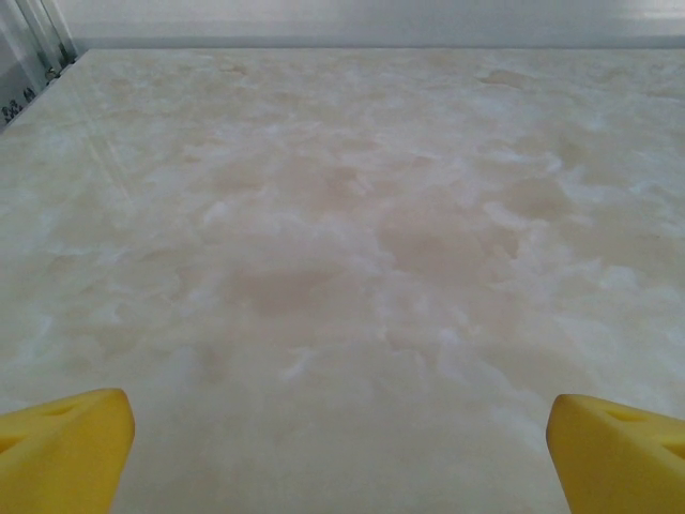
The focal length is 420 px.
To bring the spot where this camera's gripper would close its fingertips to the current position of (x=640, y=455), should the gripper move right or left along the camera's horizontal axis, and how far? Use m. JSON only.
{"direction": "right", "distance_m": 0.049}

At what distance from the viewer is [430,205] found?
231mm

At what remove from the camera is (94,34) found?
412 mm

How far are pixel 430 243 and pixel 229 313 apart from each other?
10.3 cm

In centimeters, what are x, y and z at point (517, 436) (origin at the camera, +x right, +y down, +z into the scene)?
(6.5, 6.3, 14.9)

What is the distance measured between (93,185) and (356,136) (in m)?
0.166

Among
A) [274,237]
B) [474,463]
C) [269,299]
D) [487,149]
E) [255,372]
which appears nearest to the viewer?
[474,463]

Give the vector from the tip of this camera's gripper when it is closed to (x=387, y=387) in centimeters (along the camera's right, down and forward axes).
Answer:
(2.0, 1.5, 6.9)

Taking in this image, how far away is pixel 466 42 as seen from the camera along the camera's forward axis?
40.1 cm

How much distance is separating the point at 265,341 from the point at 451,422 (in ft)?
0.262

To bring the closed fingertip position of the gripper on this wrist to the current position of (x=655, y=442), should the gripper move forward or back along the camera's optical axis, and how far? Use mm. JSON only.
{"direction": "back", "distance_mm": 25}

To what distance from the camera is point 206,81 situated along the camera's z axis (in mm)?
336

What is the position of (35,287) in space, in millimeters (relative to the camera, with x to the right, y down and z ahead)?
(-144, 13, 201)

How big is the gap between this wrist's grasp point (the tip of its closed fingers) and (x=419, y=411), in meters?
0.073

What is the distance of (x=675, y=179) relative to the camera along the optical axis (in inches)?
9.49

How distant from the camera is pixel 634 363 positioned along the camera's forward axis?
6.55 inches

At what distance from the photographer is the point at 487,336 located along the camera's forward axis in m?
0.176

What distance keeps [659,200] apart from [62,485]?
0.932 feet

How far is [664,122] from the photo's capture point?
280 millimetres

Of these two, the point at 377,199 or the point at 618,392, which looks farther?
the point at 377,199

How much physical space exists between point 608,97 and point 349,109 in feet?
0.621

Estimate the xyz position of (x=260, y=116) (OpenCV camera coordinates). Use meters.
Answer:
(-0.053, -0.102, 0.298)

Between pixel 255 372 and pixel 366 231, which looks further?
pixel 366 231

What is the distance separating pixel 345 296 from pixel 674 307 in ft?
0.477

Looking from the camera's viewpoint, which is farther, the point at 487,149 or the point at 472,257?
the point at 487,149

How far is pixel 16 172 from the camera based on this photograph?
0.862 ft

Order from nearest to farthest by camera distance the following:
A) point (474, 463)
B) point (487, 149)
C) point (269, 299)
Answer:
point (474, 463)
point (269, 299)
point (487, 149)
